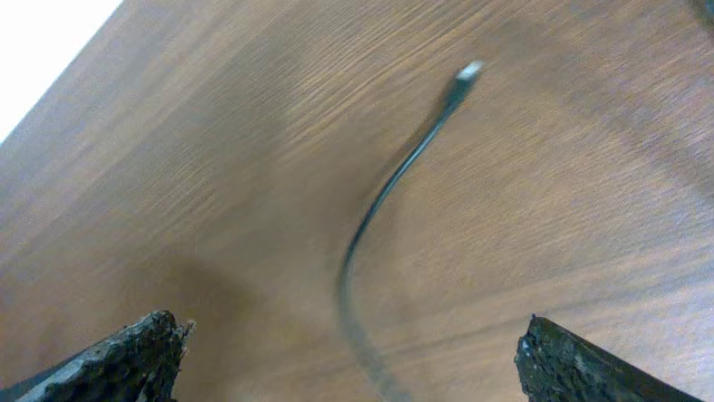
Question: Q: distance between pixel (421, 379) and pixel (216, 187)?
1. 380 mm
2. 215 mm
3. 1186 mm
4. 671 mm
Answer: 2.

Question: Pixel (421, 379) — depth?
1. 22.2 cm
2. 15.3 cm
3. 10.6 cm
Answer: 1.

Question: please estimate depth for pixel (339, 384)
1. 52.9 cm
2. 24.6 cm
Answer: 2.

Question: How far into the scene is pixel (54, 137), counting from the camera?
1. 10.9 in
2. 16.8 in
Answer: 2.

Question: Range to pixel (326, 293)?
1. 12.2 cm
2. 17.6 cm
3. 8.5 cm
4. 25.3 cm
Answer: 4.

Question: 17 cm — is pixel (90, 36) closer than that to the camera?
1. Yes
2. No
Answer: 2.

